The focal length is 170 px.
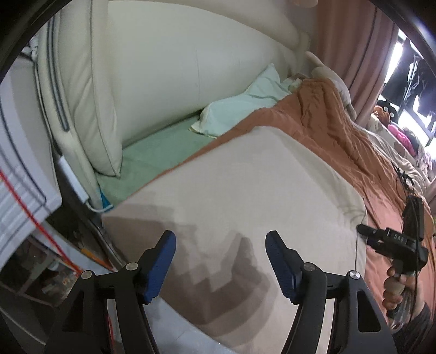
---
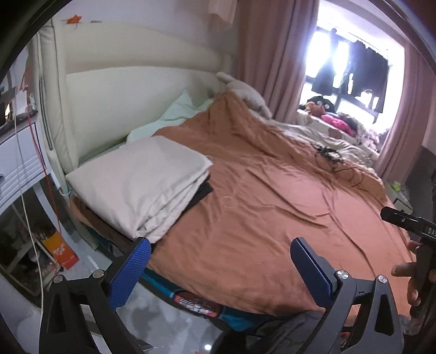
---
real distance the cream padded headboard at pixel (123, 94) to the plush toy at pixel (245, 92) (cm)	77
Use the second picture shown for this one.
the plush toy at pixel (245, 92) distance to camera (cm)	98
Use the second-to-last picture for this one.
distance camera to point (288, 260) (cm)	8
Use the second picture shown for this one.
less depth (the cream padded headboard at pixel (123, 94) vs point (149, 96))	cream padded headboard at pixel (123, 94)
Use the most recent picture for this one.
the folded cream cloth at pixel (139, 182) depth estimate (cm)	35
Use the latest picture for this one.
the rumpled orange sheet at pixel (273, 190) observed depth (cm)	62
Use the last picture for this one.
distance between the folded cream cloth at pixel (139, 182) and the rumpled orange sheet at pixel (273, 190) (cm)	47
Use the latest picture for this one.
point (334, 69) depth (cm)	127
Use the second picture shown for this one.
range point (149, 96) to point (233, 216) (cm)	74
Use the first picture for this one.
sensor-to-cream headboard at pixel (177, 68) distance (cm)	33
